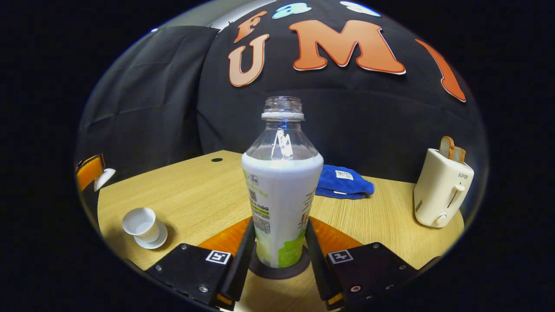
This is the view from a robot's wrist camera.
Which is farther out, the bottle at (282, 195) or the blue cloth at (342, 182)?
the blue cloth
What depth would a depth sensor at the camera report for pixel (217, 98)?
62.5cm
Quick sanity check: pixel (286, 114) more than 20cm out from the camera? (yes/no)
no
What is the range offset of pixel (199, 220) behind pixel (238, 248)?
13.2cm
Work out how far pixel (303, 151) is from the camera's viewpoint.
8.3cm
